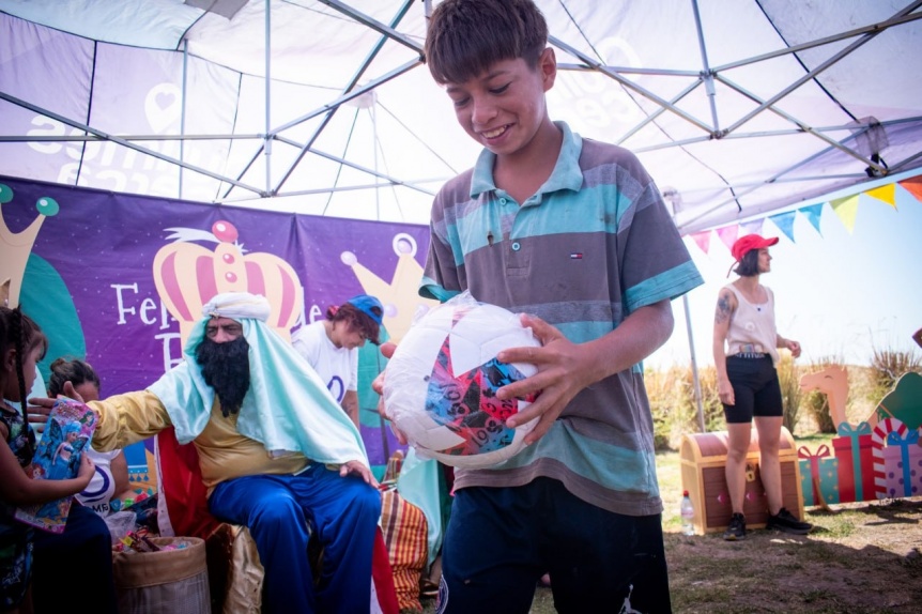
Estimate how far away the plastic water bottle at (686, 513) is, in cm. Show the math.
Endpoints: (686, 489), (687, 536)
True span ≈ 39.6 cm
Apparent span = sqrt((687 - 686)^2 + (536 - 489)^2) = 47 px
Focal length ≈ 620 px
Depth = focal length * true span / apparent span = 620 * 39.6 / 47 = 522.4 cm
